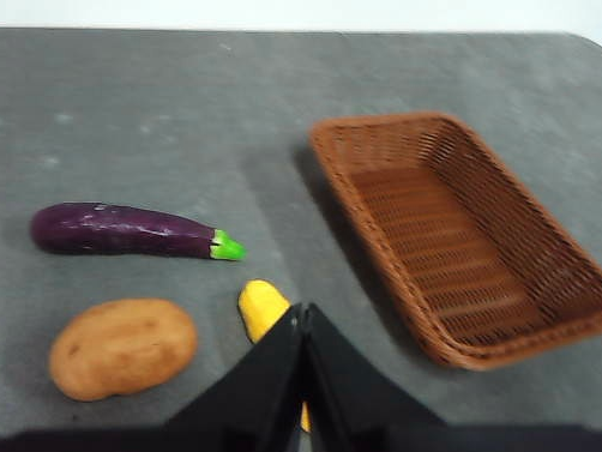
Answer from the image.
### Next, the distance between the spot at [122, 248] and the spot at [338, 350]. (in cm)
38.3

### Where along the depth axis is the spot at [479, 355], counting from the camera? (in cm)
39.2

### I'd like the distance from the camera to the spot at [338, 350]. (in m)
0.104

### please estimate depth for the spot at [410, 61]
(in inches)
33.0

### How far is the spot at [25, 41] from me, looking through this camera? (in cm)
66.6

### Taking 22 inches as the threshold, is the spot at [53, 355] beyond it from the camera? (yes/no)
no

